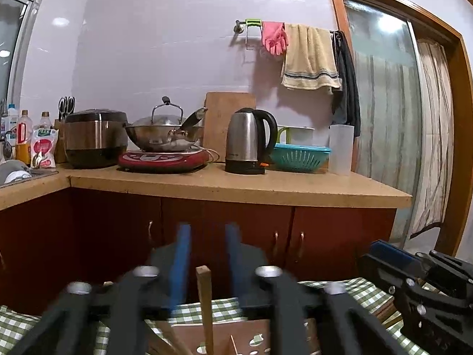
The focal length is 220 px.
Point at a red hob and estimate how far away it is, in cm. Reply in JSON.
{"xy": [137, 161], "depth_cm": 72.7}
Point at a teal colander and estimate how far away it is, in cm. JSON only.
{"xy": [292, 158], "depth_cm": 81.4}
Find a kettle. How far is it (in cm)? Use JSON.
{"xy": [246, 148], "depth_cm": 75.0}
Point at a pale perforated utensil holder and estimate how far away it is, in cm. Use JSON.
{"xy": [250, 336], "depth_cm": 18.5}
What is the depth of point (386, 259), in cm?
12.2
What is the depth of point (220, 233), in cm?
59.5
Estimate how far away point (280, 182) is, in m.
0.635
